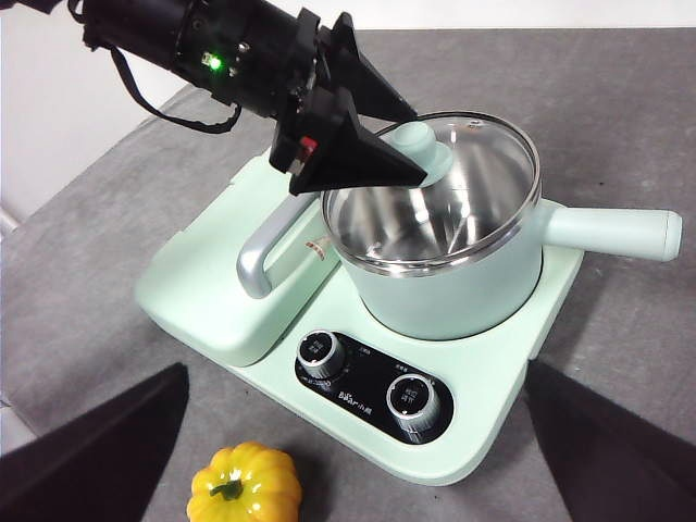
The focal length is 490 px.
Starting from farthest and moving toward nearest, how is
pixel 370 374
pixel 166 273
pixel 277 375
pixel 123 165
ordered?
pixel 123 165, pixel 166 273, pixel 277 375, pixel 370 374

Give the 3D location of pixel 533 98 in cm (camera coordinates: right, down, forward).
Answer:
(21.7, -19.9, 60.6)

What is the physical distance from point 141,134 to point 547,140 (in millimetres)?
689

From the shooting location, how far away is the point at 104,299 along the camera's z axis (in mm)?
611

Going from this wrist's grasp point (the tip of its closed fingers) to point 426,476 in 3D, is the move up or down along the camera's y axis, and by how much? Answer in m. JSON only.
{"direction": "down", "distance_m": 0.108}

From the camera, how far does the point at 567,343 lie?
395 millimetres

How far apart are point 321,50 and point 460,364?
9.17 inches

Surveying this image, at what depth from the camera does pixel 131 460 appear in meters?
0.097

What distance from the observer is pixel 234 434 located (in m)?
0.434

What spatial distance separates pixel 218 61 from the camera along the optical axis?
280mm

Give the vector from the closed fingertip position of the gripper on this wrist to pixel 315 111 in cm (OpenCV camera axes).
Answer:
(-2.4, -11.2, 14.9)

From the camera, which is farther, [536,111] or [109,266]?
[109,266]

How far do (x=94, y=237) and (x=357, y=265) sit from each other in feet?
1.748

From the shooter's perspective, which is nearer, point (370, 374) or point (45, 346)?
point (370, 374)

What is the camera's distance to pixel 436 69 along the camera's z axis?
71.9 centimetres

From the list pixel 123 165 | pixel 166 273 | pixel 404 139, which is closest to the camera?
pixel 404 139

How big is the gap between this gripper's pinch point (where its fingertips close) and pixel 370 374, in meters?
0.250

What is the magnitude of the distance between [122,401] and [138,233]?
0.639 meters

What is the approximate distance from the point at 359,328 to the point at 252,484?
0.137 meters

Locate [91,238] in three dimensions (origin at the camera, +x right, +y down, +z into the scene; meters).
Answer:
(-0.381, -0.030, 0.709)

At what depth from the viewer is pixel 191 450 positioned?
437 millimetres

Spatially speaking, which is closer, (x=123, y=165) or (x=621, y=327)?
(x=621, y=327)

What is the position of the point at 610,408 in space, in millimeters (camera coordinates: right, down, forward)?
(49, 28, 94)

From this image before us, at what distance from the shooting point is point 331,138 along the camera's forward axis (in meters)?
0.284

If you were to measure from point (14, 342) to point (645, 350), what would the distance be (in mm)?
688

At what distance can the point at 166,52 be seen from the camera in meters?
0.277

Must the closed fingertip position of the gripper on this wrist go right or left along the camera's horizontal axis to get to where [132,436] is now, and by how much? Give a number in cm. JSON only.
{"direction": "left", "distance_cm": 4.5}
